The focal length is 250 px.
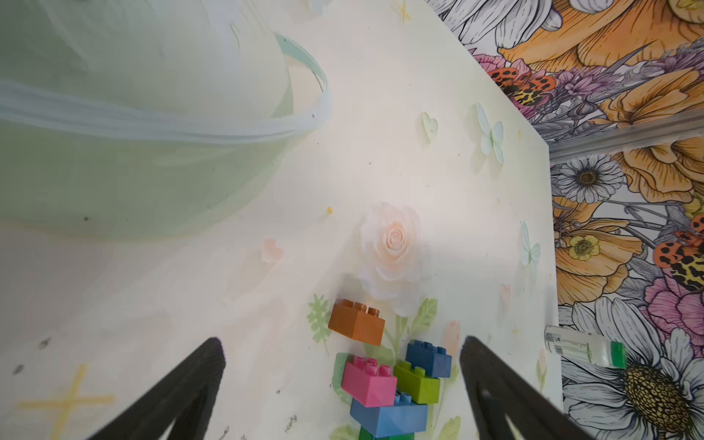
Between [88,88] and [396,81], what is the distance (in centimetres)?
27.0

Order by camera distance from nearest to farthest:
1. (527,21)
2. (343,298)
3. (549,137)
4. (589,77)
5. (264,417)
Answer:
(264,417)
(343,298)
(527,21)
(589,77)
(549,137)

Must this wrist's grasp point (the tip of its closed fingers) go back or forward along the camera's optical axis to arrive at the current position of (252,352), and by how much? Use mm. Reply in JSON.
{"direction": "forward", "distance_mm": 73}

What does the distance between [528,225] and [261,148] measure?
0.553 metres

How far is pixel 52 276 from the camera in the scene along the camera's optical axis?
4.67 inches

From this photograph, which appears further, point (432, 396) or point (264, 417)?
point (432, 396)

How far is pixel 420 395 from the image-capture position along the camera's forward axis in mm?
218

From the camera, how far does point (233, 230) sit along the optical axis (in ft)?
0.554

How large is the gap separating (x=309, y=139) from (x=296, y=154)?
19mm

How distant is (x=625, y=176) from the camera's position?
0.590 meters

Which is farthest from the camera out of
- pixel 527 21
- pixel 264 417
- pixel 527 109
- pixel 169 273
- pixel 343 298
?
pixel 527 109

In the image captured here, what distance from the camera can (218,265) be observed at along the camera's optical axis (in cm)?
16.1

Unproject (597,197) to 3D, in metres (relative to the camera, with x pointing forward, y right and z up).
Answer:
(0.619, 0.638, 0.036)

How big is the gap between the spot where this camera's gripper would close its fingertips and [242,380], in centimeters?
10.9

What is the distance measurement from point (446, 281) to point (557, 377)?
1.492 feet

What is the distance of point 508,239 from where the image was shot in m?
0.441

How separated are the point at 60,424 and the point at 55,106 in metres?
0.145

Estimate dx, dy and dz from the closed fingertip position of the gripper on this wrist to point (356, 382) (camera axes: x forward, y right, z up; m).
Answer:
(0.102, 0.009, -0.077)

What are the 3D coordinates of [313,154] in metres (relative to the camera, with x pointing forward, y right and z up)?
(0.214, -0.026, 0.047)

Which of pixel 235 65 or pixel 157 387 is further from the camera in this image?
pixel 235 65

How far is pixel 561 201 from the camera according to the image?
67.3 cm

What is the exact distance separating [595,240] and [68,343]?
2.900 feet

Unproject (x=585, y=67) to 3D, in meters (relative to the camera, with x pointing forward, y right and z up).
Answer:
(0.443, 0.435, 0.245)

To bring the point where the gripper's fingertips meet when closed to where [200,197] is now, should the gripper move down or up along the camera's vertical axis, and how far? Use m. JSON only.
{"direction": "up", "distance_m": 0.060}

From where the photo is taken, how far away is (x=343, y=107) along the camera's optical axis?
0.240 meters

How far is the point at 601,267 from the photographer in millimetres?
577

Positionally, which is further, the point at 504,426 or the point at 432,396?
the point at 432,396
